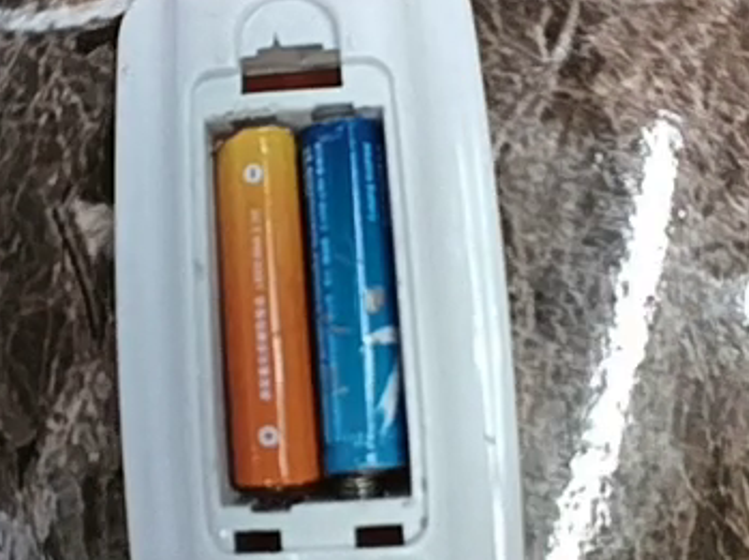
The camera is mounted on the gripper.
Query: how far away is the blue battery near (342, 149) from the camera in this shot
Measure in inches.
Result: 3.4
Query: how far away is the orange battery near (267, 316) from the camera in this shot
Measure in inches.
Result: 3.3
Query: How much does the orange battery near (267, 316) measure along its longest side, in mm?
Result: 43
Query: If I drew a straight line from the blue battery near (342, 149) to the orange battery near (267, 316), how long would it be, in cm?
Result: 2.2
